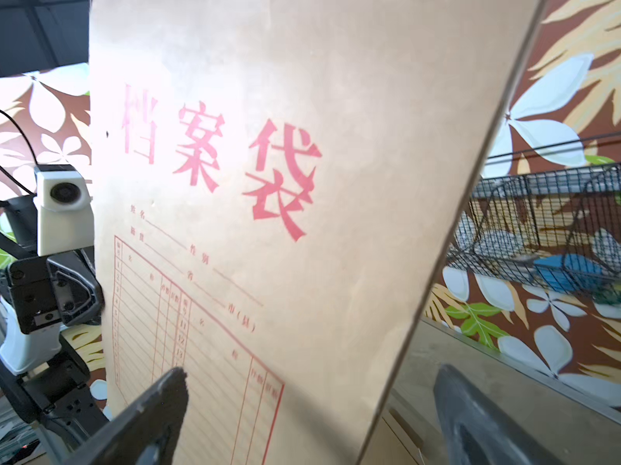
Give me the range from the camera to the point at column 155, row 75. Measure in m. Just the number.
0.140
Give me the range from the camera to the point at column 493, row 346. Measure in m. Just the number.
0.673
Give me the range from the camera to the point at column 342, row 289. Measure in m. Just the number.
0.091
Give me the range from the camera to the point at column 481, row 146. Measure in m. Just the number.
0.063
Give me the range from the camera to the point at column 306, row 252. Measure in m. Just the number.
0.098
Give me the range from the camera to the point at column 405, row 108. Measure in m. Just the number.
0.072
